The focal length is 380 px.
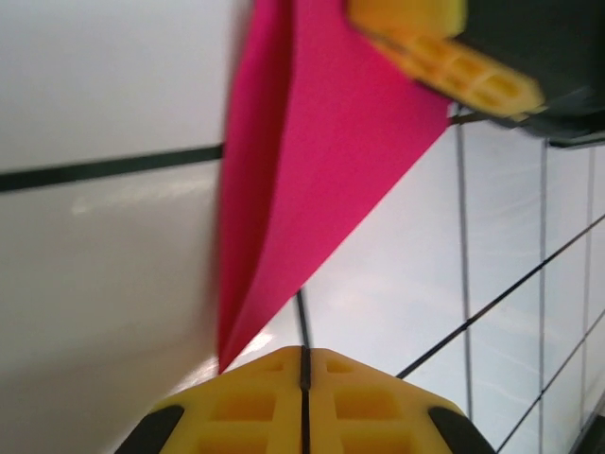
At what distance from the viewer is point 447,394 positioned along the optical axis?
0.182 meters

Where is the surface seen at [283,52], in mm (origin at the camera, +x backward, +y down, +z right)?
(-103, -49, -5)

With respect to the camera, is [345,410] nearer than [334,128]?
Yes

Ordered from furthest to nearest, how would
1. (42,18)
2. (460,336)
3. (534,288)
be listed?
(534,288), (460,336), (42,18)

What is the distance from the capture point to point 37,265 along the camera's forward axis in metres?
0.074

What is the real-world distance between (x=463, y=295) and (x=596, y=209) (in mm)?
220

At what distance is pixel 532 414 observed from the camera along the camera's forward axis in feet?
0.858

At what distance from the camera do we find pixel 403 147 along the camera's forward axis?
13.9 centimetres

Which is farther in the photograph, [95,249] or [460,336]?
[460,336]

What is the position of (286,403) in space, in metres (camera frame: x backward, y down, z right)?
(-0.066, 0.031, -0.002)

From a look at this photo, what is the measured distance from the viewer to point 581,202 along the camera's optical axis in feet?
0.946

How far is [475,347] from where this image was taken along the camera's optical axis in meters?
0.196

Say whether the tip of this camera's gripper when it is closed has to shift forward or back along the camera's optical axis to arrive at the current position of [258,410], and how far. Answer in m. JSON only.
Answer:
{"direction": "back", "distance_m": 0.021}

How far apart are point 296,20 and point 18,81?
2.69 inches

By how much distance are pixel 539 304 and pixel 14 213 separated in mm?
285

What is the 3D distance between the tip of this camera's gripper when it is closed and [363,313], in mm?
49

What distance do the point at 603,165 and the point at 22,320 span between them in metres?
0.403

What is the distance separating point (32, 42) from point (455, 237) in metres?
0.165

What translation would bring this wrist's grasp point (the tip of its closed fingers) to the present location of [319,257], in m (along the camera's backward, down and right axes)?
(-0.026, -0.025, 0.005)

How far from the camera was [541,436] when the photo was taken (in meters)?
0.278

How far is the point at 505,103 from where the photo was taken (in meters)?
0.114

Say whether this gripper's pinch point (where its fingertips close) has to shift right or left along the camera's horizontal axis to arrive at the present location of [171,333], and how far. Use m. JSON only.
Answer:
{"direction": "left", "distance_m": 0.033}

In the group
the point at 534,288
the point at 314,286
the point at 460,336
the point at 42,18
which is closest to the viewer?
the point at 42,18

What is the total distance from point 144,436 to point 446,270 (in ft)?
0.480

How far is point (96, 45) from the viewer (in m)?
0.077

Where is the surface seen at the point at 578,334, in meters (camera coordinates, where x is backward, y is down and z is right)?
(-0.315, 0.089, 0.236)

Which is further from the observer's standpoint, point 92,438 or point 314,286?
point 314,286
